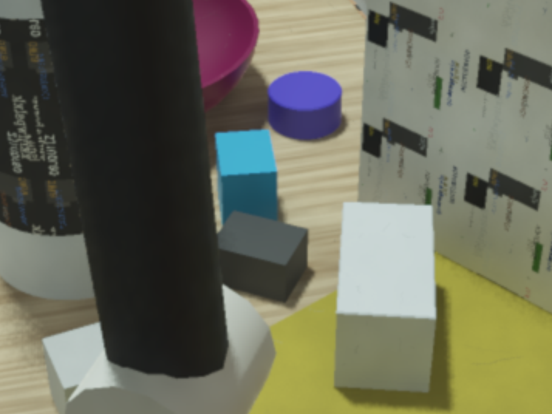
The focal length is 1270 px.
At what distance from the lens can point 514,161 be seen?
581 millimetres

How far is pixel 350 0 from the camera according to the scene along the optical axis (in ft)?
2.821

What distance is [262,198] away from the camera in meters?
0.643

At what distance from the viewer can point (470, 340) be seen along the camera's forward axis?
0.594 metres

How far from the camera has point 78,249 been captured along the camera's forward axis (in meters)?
0.599

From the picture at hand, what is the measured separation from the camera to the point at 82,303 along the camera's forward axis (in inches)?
24.21

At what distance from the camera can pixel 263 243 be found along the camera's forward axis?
2.016 feet

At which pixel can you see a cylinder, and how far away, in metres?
(305, 105), 0.717 metres

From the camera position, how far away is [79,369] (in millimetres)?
530

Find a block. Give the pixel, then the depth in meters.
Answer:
(262, 255), 0.607 meters
